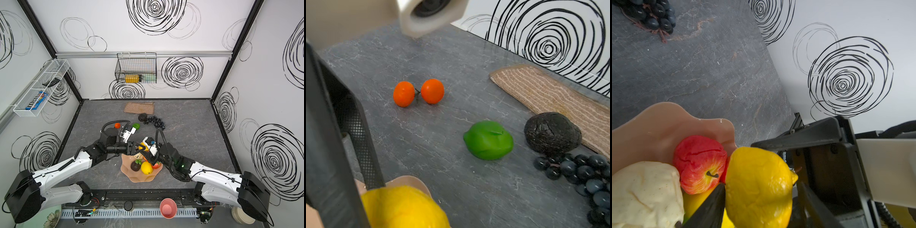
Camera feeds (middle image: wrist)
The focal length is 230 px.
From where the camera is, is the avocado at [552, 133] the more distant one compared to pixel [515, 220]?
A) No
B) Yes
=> B
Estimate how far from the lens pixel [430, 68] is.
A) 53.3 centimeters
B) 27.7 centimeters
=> A
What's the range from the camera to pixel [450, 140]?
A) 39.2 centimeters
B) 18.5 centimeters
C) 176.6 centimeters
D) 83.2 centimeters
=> A
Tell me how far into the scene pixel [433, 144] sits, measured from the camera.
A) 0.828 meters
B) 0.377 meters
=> B
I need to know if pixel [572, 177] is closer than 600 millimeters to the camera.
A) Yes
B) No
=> A
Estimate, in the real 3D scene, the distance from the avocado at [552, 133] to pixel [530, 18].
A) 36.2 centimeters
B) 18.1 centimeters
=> A
